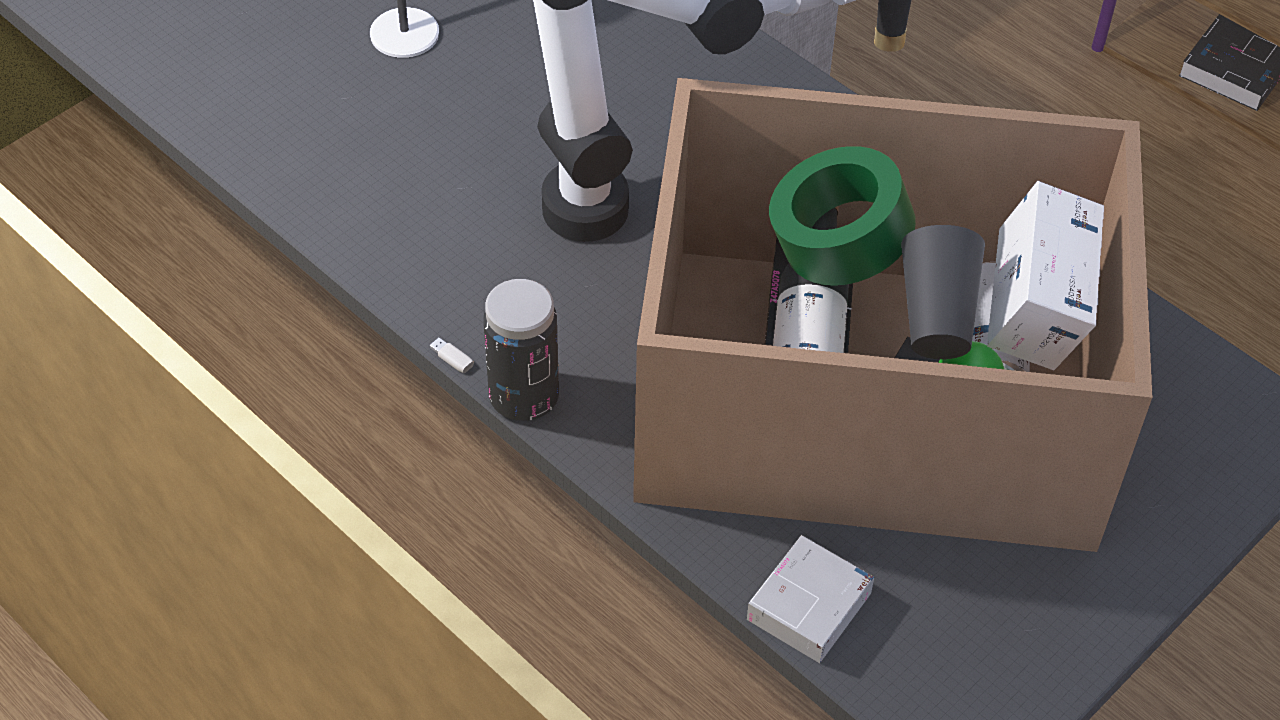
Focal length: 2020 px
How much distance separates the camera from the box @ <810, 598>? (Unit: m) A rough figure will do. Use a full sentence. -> Relative to the camera, the box @ <810, 598> sits at a depth of 1.7 metres.
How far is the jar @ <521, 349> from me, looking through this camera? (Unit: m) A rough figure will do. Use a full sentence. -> The estimated depth of the jar @ <521, 349> from the camera is 1.7 metres.
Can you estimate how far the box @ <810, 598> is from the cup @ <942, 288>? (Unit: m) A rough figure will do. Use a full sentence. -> The direct distance between the cup @ <942, 288> and the box @ <810, 598> works out to 0.3 metres.
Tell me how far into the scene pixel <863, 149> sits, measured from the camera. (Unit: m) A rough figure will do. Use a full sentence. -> Relative to the camera, pixel <863, 149> sits at a depth of 1.7 metres.
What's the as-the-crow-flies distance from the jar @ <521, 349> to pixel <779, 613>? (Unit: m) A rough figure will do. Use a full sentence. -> From the jar @ <521, 349> to pixel <779, 613> it is 0.3 metres.
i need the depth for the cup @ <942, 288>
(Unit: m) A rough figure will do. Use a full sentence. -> The estimated depth of the cup @ <942, 288> from the camera is 1.6 metres.
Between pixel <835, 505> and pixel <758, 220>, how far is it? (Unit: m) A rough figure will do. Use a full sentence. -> From pixel <758, 220> to pixel <835, 505> it is 0.3 metres.
